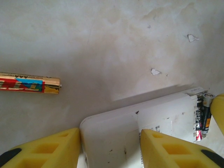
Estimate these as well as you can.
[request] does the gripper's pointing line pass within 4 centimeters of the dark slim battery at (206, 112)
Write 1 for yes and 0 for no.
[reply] 0
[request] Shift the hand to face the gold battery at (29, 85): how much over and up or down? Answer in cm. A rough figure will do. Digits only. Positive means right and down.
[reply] (-4, -4)
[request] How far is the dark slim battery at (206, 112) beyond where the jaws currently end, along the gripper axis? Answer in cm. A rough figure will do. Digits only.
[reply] 3
